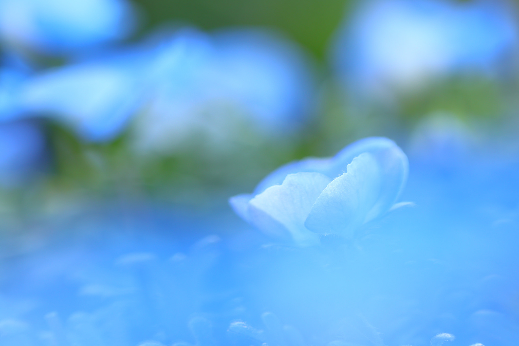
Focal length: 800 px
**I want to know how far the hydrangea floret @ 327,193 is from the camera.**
4.1 inches

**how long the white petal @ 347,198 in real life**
0.5 inches

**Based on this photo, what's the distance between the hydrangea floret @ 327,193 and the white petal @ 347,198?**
0.1 inches

